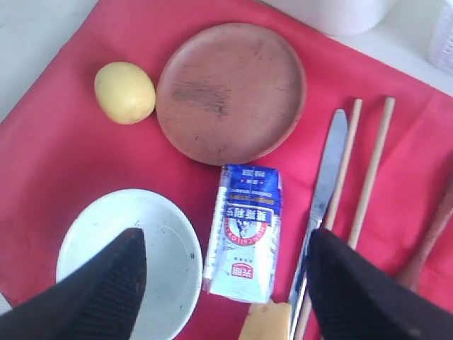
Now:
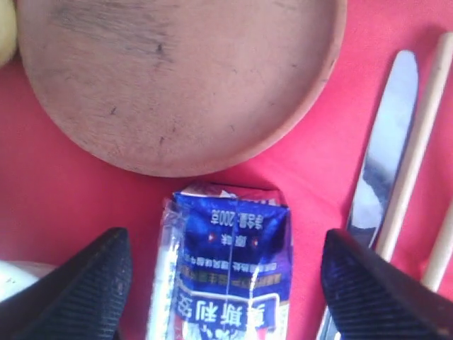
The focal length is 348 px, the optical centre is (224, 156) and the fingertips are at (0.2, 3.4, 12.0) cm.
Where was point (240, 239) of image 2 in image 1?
[255, 181]
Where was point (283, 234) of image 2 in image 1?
[274, 180]
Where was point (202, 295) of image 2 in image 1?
[237, 205]
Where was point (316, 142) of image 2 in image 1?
[297, 153]
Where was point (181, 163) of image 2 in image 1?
[229, 159]
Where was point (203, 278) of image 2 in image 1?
[238, 197]
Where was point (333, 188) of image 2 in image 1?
[306, 175]
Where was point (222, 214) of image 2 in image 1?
[247, 171]
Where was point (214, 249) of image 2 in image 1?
[243, 185]
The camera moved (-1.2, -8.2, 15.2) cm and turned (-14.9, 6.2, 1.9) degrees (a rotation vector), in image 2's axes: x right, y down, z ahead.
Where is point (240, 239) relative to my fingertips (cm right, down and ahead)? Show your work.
Match in image 1: (255, 181)
Lens distortion: small
Corrected for the turn = (255, 181) rotated by (14.9, -6.2, -1.9) degrees = (217, 89)
Shift in y = 89 - 239 = -150 px
Pixels from centre = 89 - 156 = -67 px
Depth = (focal length * move down - pixels from centre * move ahead) / shift = (348 * (-8.2) - (-67) * 15.2) / (-150) = (-2853.6 - (-1018.4)) / (-150) = -1835.2 / (-150) = 12.2 cm
Right of the camera = (x - centre x) * depth / focal length = (240 - 224) * 12.2 / 348 = 0.6 cm
Down from the camera = (y - centre y) * depth / focal length = (239 - 156) * 12.2 / 348 = 2.9 cm
Offset = (right, down, depth) - fingertips = (0.6, 2.9, 12.2) - (0.2, 3.4, 12.0) = (0.4, -0.5, 0.2) cm
Between the fingers? yes
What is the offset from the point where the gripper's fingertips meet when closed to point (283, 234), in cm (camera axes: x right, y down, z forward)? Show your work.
Match in image 1: (274, 180)
Lens distortion: small
Corrected for the turn = (274, 180) rotated by (14.9, -6.2, -1.9) degrees = (236, 88)
Shift in y = 88 - 234 = -146 px
Pixels from centre = 88 - 156 = -68 px
Depth = (focal length * move down - pixels from centre * move ahead) / shift = (348 * (-8.2) - (-68) * 15.2) / (-146) = (-2853.6 - (-1033.6)) / (-146) = -1820 / (-146) = 12.5 cm
Right of the camera = (x - centre x) * depth / focal length = (283 - 224) * 12.5 / 348 = 2.1 cm
Down from the camera = (y - centre y) * depth / focal length = (234 - 156) * 12.5 / 348 = 2.8 cm
Offset = (right, down, depth) - fingertips = (2.1, 2.8, 12.5) - (0.2, 3.4, 12.0) = (1.9, -0.6, 0.5) cm
Between the fingers? maybe
